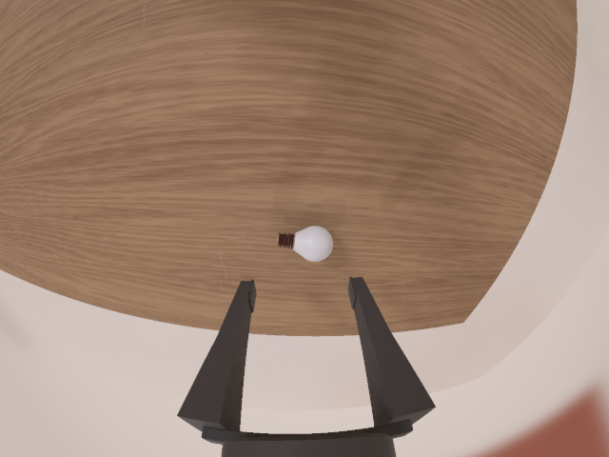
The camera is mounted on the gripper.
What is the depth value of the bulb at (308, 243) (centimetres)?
It's about 16.0 cm away.

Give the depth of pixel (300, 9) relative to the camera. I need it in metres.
Approximately 0.096 m.

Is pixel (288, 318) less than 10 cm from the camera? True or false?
false

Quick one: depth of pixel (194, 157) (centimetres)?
That's 14.4 cm.

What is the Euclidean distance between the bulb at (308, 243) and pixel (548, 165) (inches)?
Looks like 9.9 in.

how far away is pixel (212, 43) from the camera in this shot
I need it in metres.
Maybe 0.104 m.

